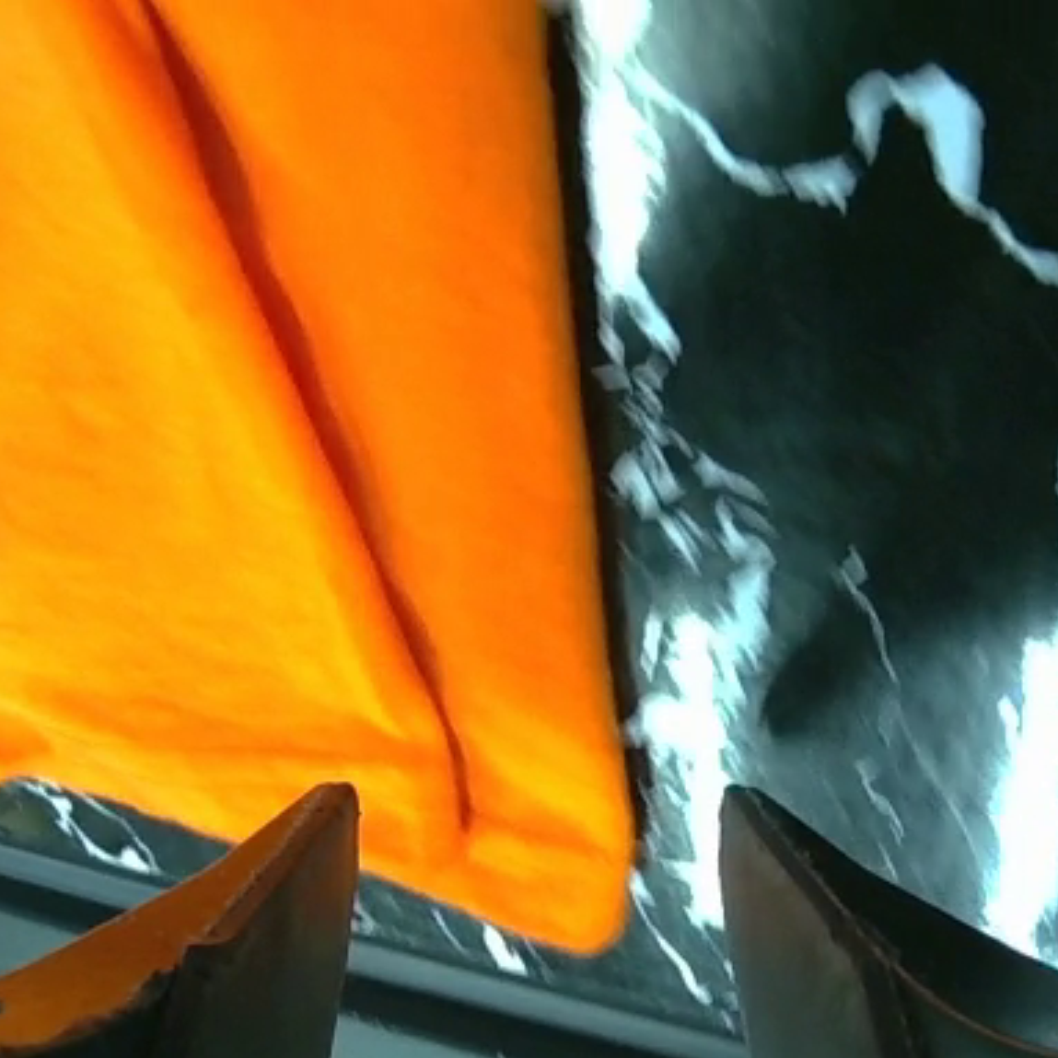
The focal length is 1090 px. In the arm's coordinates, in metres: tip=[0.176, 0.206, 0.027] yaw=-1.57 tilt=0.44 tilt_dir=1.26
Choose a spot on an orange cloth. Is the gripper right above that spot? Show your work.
Orange cloth: at (114, 341)
Spot straight below the gripper: (572, 747)
Offset right in the picture ≈ -0.059 m
Offset up in the picture ≈ 0.055 m
Picture right, in the arm's axes = (cos(yaw), sin(yaw)) = (cos(-1.57), sin(-1.57)) = (0.001, -1.000)
Picture up, in the arm's axes = (-sin(yaw), cos(yaw)) = (1.000, 0.001)
Move = offset right * picture right + offset up * picture up = -0.059 * (0.001, -1.000) + 0.055 * (1.000, 0.001) = (0.055, 0.059) m
New position = tip + move = (0.176, 0.206) + (0.055, 0.059) = (0.231, 0.265) m
Distance to move = sqrt(0.055^2 + 0.059^2) = 0.081 m
Lined up (within 0.02 m)? 0.081 >= 0.02, so no
